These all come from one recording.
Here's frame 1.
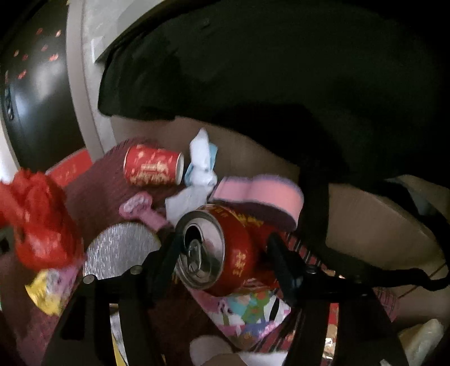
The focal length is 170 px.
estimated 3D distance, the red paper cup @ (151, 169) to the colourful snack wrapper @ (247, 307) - 0.208 m
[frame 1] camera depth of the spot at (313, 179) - 0.141 m
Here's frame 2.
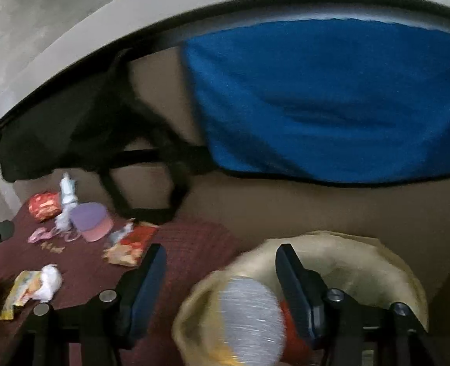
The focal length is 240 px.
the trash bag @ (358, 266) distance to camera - 0.243 m
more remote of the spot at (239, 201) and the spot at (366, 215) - the spot at (239, 201)
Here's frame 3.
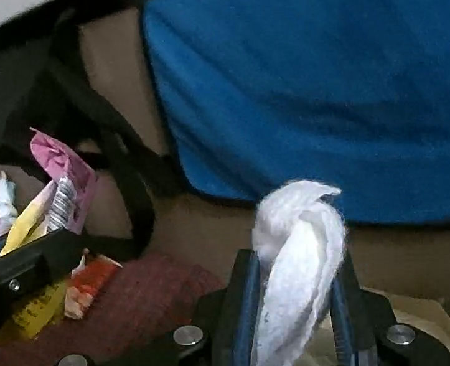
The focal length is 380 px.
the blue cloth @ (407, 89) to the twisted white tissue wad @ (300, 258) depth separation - 0.096 m
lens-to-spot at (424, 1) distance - 0.170 m
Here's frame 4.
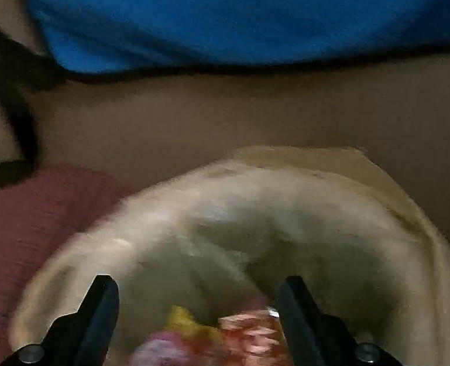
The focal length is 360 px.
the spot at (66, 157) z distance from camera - 0.320 m
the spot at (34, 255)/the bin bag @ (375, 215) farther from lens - the spot at (34, 255)
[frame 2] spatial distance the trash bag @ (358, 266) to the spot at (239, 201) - 0.177 m
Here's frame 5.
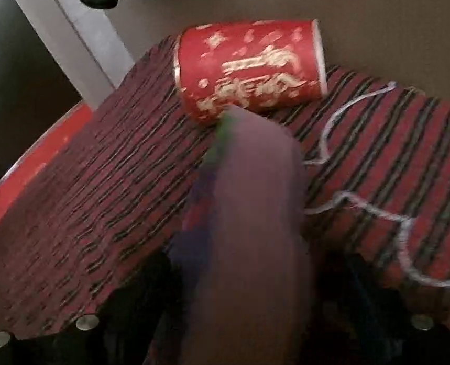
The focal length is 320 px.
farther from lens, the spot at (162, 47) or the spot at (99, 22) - the spot at (99, 22)
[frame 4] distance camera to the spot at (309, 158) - 0.251 m
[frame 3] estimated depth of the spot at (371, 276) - 0.295 m
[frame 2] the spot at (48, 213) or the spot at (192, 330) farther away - the spot at (48, 213)
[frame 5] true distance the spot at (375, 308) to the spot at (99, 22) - 0.676 m
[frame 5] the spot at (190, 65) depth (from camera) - 0.187 m
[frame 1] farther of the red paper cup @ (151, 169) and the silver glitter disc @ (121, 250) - the red paper cup
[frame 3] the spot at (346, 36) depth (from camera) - 0.201 m
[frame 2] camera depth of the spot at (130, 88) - 0.267 m
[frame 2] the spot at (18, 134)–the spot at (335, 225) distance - 0.697 m
